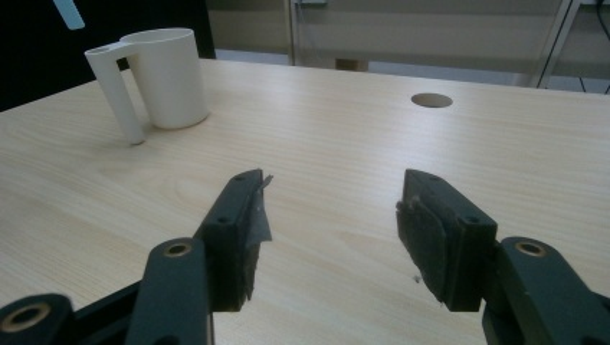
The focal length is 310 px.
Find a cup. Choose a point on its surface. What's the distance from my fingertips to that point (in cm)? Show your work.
Where the fingertips would meet: at (329, 190), depth ≈ 11.2 cm
Cup: at (169, 76), depth ≈ 32.0 cm
Ahead = object depth - fingertip depth = 32.0 - 11.2 = 20.8 cm
Right of the fingertips ≈ -14.8 cm
Down from the fingertips ≈ -10.5 cm
Distance = sqrt(ahead^2 + right^2 + down^2) = sqrt(20.8^2 + (-14.8)^2 + (-10.5)^2) = 27.6 cm
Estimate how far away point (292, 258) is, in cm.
20.1
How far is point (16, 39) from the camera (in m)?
0.852
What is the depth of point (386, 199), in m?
0.244
